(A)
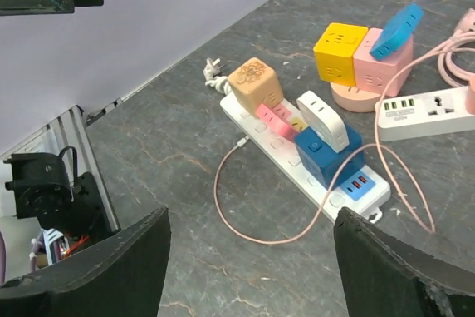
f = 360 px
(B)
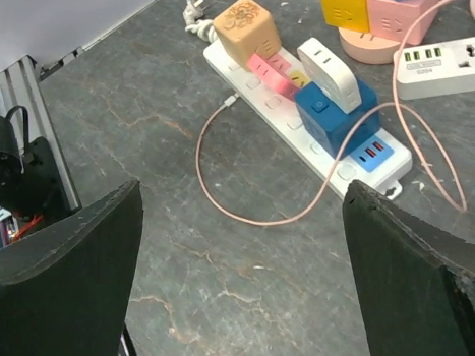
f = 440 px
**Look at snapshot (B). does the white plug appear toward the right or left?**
right

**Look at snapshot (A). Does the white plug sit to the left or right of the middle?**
right

